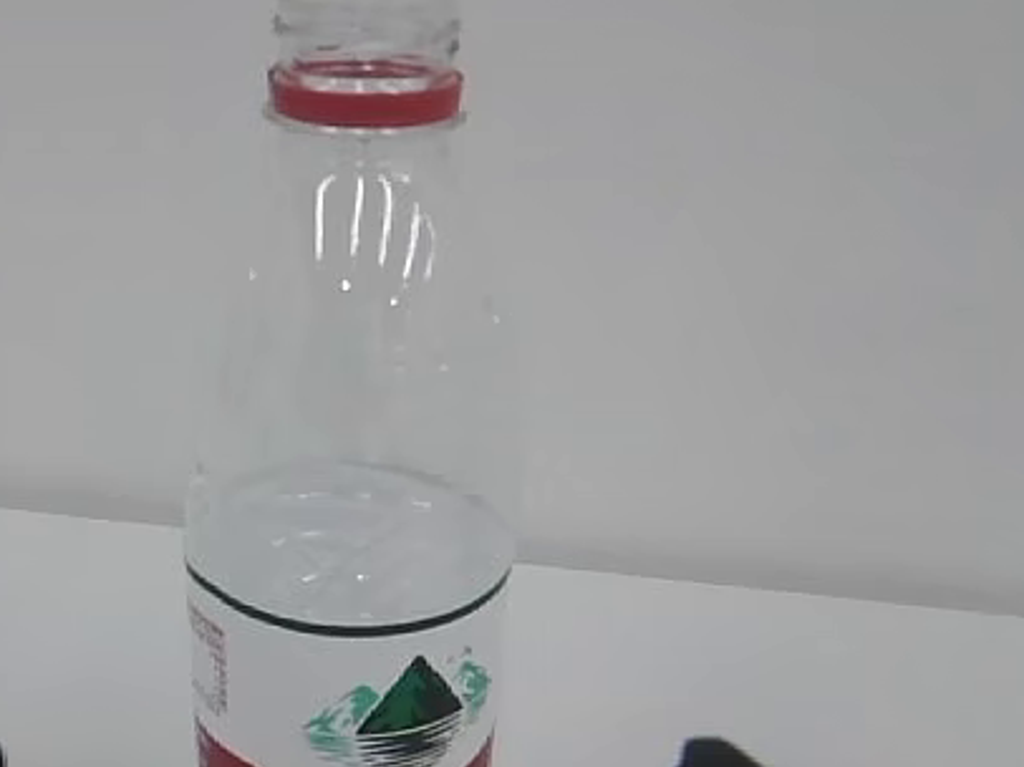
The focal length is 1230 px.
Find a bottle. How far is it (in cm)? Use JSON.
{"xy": [349, 543], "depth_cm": 21.4}
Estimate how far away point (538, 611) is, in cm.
45.8
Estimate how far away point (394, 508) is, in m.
0.212
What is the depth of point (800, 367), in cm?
44.7
